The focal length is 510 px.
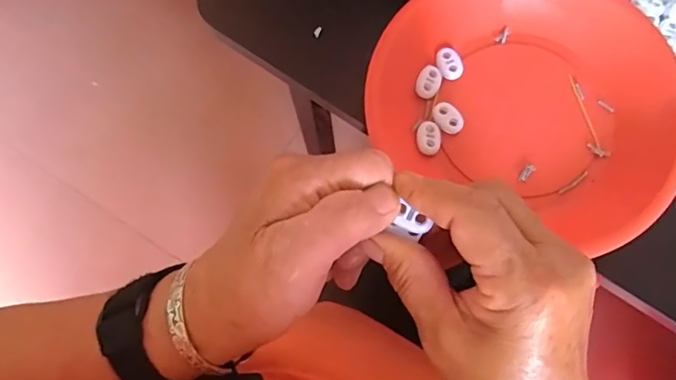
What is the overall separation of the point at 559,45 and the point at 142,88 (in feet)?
4.08

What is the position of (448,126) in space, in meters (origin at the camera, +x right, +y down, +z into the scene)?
(0.072, -0.040, 0.328)

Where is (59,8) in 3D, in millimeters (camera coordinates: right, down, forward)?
(-699, -457, 1372)

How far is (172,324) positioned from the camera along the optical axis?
0.23m

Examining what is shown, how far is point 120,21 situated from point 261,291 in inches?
54.70

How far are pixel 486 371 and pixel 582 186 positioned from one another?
0.17 metres

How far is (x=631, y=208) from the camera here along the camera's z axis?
29.3 cm

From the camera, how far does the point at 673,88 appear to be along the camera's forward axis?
12.13 inches

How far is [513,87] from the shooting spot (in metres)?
0.34

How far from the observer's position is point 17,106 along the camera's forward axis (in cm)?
128.4

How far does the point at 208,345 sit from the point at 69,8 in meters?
1.41

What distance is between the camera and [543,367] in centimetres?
18.7

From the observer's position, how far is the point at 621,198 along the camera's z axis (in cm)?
29.9

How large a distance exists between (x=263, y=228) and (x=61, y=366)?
122mm

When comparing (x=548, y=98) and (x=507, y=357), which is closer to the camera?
(x=507, y=357)

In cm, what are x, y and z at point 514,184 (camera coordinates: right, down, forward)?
(11.3, -0.3, 32.0)

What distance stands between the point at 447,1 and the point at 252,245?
0.23 m

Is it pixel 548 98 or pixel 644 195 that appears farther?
pixel 548 98

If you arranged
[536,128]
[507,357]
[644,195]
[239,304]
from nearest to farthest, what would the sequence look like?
[507,357]
[239,304]
[644,195]
[536,128]

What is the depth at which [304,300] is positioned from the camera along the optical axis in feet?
0.69

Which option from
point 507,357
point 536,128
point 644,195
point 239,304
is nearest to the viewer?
point 507,357

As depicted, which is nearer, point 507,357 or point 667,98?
point 507,357

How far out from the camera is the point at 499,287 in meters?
0.18
